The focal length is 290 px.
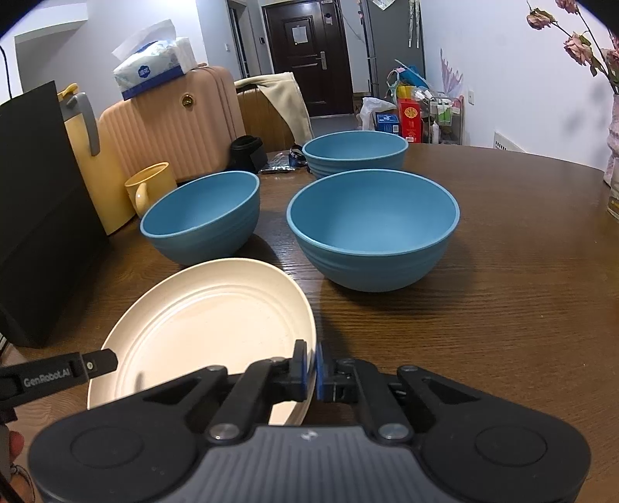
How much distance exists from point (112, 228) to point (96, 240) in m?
0.051

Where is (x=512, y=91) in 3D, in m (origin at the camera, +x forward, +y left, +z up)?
(0.879, -0.944, 0.877)

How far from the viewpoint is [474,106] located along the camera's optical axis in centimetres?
135.6

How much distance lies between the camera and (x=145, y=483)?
3.4cm

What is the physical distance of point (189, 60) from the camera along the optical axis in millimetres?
393

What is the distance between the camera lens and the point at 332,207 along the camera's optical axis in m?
0.296

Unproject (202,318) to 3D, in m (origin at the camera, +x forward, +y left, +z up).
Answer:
(0.217, 0.086, -0.032)

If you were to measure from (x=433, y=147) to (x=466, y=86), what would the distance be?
4.924ft

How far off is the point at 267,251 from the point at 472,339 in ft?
0.773

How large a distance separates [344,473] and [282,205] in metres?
0.396

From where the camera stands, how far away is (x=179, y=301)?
0.229m

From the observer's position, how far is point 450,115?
60.13 inches

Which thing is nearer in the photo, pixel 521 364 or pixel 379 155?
pixel 521 364

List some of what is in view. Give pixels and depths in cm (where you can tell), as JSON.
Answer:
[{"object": "tissue box", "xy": [155, 66], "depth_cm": 35.1}, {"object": "bowls", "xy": [201, 217]}]

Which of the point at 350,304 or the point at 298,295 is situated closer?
the point at 298,295

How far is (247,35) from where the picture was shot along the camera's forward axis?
2859 millimetres

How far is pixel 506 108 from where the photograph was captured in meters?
0.988

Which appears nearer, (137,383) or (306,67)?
(137,383)
